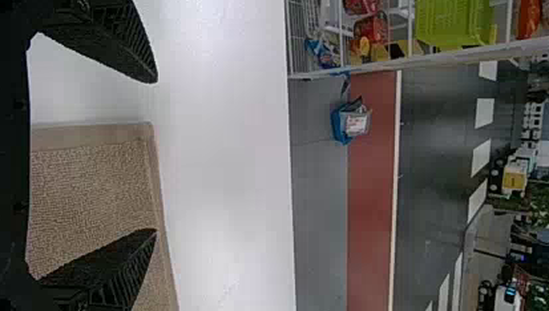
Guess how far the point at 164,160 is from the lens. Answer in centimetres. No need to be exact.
26cm.

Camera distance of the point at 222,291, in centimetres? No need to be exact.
32cm.

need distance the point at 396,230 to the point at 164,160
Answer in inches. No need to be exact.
121in.

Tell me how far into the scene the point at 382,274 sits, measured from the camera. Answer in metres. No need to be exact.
2.75m.

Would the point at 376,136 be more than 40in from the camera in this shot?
Yes.

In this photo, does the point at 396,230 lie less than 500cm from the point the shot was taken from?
Yes.

